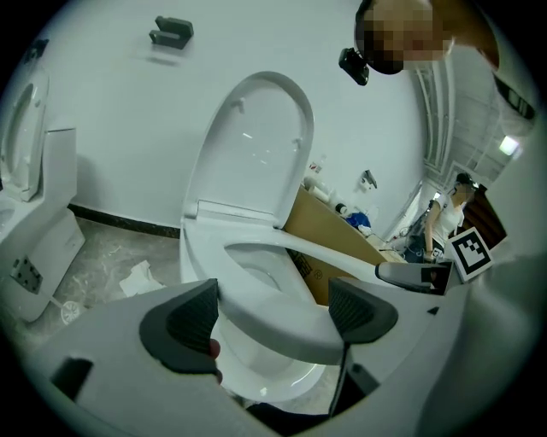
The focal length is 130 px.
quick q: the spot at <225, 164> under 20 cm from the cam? No.
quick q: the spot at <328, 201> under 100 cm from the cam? Yes.
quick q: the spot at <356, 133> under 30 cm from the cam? No.
